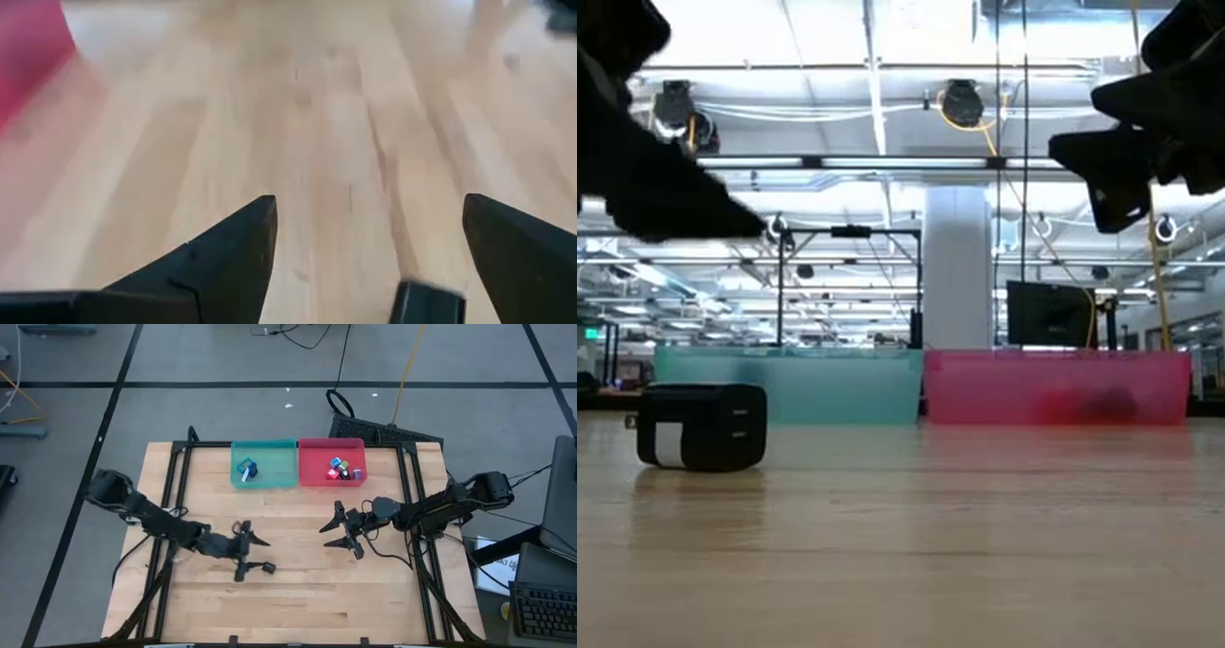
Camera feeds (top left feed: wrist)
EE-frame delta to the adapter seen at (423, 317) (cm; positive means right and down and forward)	[+3.4, +9.0, +4.8]
